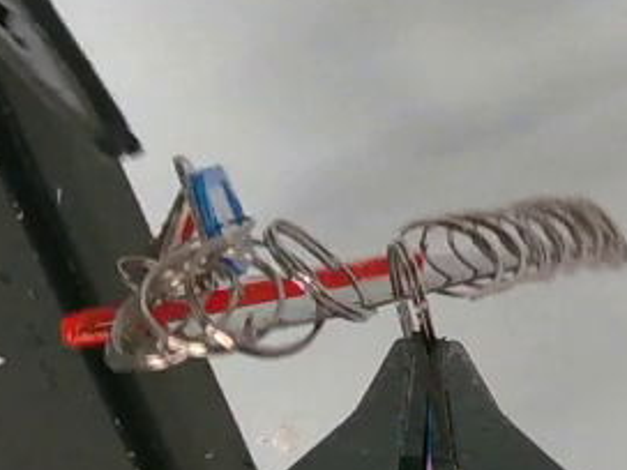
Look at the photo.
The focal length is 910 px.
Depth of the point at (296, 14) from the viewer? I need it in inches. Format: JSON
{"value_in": 13.5}
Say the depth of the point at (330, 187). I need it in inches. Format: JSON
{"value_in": 13.7}
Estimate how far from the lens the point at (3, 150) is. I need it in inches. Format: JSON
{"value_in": 14.1}
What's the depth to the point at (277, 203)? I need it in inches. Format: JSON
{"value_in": 13.8}
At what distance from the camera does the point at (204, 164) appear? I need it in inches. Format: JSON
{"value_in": 13.8}
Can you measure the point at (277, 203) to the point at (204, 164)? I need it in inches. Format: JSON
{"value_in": 1.2}
